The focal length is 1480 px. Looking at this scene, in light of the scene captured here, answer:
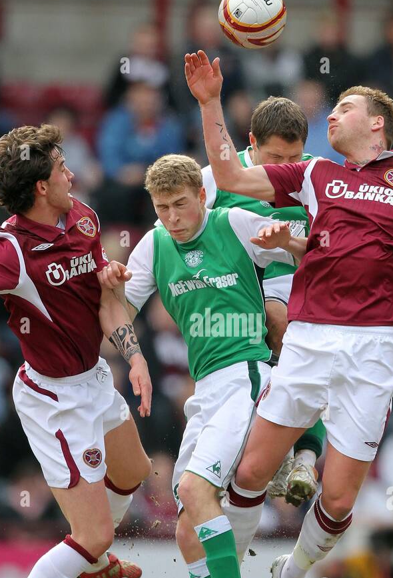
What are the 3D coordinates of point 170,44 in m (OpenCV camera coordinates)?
(-0.30, -2.84, 17.33)

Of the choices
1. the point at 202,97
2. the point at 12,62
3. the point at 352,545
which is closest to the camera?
the point at 202,97

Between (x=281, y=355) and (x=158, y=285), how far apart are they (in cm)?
97

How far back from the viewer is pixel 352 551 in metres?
13.7

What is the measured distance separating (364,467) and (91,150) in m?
8.63

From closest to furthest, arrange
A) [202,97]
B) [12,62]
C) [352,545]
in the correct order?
[202,97], [352,545], [12,62]

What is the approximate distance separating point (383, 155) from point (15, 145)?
207 cm

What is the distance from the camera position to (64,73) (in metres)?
17.9

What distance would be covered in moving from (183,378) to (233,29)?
17.4 ft

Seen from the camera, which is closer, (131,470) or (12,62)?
(131,470)

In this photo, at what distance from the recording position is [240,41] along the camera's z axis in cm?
864

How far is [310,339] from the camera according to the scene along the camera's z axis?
8.22m

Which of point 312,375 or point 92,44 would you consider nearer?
point 312,375

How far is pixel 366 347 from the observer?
8.16 m

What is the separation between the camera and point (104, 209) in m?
14.6

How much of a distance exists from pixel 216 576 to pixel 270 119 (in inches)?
105

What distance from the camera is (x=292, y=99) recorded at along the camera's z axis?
373 inches

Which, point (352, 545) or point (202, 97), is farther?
point (352, 545)

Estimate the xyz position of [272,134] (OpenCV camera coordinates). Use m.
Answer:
(0.45, -0.91, 8.76)

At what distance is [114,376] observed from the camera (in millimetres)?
13659

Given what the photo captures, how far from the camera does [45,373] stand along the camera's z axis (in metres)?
8.48

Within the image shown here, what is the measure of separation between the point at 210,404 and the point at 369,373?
0.98m

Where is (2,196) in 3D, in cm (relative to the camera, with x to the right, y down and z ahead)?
(-109, -52, 834)
